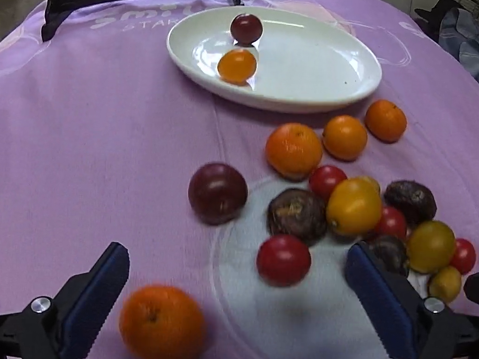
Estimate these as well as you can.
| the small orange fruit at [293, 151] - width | 4 centimetres |
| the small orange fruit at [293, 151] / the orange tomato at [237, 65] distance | 12 centimetres |
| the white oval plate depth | 32 centimetres |
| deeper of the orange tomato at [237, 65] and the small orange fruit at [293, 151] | The orange tomato |
